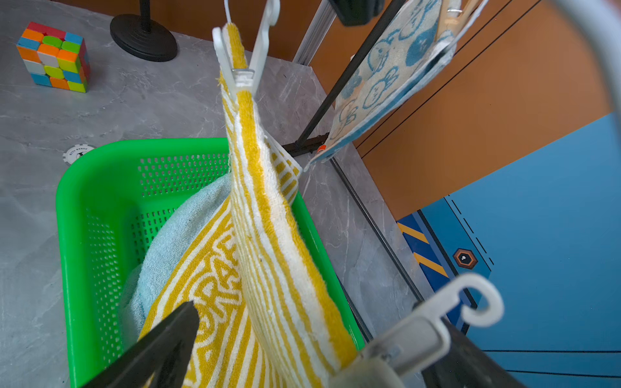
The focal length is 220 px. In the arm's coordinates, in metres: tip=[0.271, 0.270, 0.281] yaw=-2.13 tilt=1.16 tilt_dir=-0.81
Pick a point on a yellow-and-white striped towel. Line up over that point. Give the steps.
Yellow-and-white striped towel: pixel (269, 209)
Spot straight below the gripper: (305, 313)
Gap right in the image ~ -0.021 m
Gap up in the image ~ 0.045 m
Image right, in the arm's axes = (cos(yaw), sin(yaw)) = (cos(-2.13), sin(-2.13)) = (-0.531, -0.848)
Image up, in the arm's axes = (-sin(yaw), cos(yaw)) = (0.848, -0.531)
Move = gap right * image right + gap up * image up = -0.021 * (-0.531, -0.848) + 0.045 * (0.848, -0.531) = (0.049, -0.006) m
New position = tip + move = (0.271, 0.270) + (0.049, -0.006) = (0.320, 0.264) m
Length of the move = sqrt(0.049**2 + (-0.006)**2) = 0.049 m
Lined up before moving (within 0.02 m)? 0.049 >= 0.02, so no
